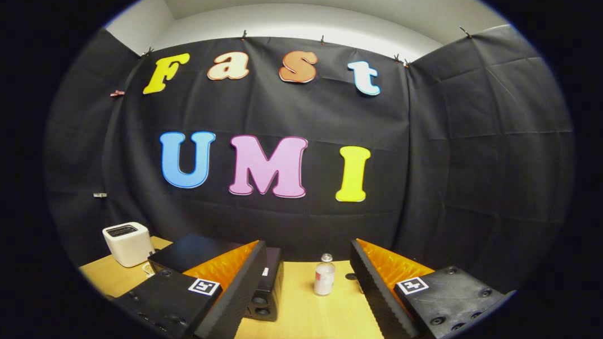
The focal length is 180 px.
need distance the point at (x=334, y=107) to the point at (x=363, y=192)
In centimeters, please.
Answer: ~50.5 cm
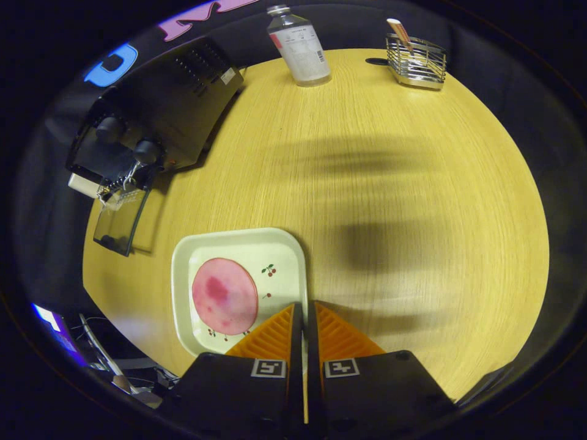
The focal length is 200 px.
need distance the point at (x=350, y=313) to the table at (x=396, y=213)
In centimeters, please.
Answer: ~9.8 cm
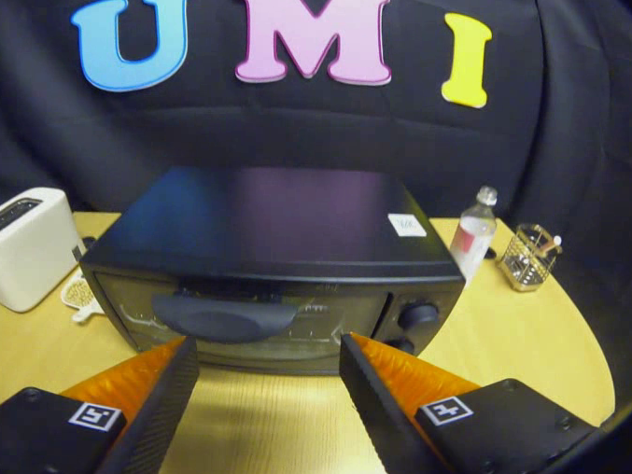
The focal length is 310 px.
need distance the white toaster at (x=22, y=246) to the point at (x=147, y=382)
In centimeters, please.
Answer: ~44.2 cm
